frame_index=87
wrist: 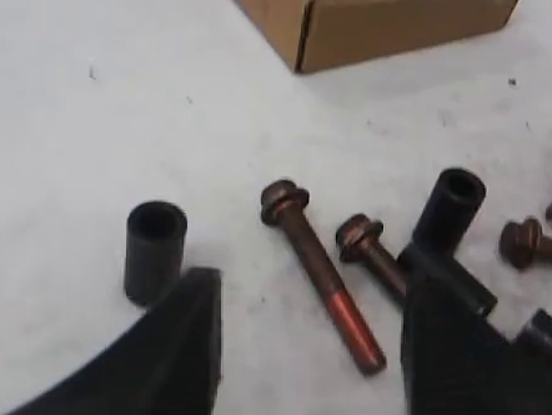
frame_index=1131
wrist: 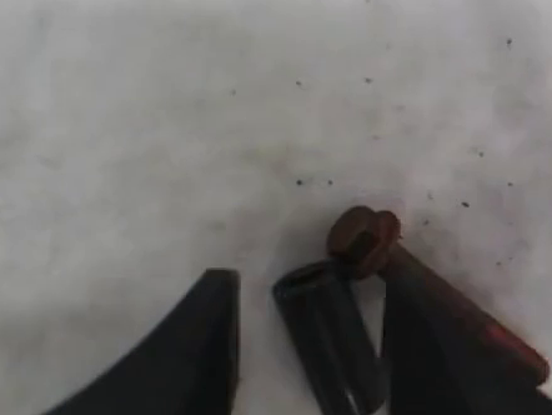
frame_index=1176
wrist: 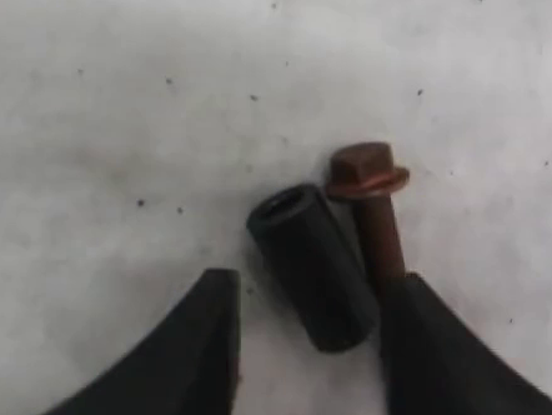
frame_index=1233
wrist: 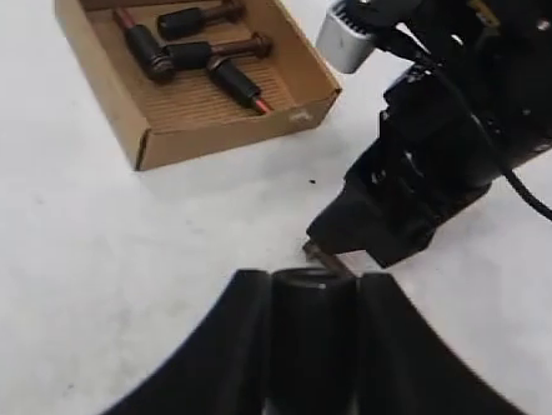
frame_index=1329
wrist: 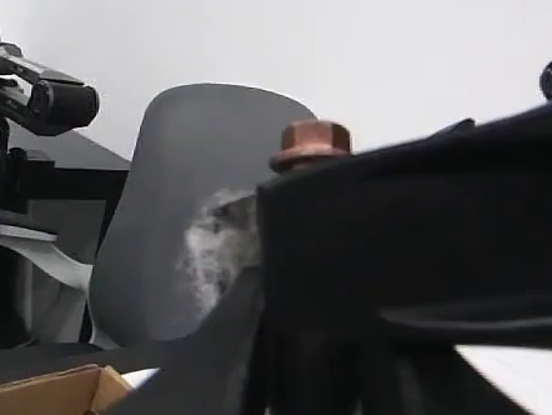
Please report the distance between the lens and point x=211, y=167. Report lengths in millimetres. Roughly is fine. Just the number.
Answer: 1046
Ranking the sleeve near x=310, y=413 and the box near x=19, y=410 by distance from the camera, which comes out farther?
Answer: box
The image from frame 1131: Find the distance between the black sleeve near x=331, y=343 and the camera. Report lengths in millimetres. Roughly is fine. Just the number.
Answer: 140
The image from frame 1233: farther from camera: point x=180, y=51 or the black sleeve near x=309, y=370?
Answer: point x=180, y=51
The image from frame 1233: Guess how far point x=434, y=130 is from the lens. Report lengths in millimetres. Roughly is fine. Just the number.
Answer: 278
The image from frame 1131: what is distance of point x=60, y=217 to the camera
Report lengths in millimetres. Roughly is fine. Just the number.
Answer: 139
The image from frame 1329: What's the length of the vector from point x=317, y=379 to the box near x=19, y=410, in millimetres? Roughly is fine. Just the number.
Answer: 441
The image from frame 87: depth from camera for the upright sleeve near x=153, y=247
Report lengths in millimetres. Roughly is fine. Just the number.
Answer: 180
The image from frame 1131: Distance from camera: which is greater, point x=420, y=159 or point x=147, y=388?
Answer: point x=420, y=159
